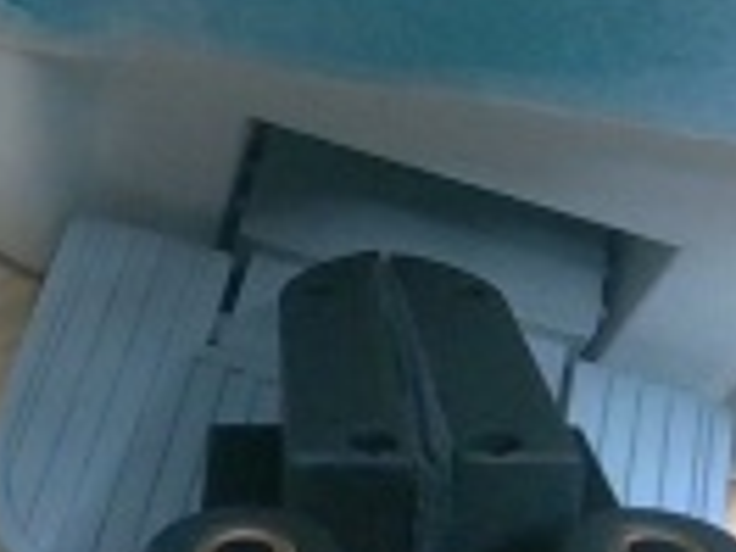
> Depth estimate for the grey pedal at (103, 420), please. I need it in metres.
Roughly 0.11 metres
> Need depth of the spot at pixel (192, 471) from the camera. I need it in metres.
Roughly 0.11 metres
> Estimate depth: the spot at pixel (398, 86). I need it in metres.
Roughly 0.09 metres
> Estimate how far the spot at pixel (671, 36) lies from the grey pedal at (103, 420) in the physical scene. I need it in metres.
Roughly 0.06 metres
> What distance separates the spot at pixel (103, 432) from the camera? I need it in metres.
Roughly 0.11 metres
